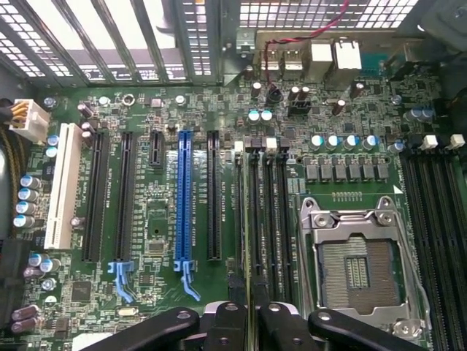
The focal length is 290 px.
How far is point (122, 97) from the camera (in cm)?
22.3
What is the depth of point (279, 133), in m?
0.22
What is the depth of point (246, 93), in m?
0.23
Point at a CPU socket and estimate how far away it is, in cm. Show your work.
Pixel: (357, 267)
Opposite edges: (299, 269), (416, 267)
Size in the image = √((416 − 299)² + (269 − 267)²) = 117 px
Physical size ≈ 7.8 cm
Depth = focal length × physical size / size in the image = 290 × 7.8 / 117 = 19.3 cm
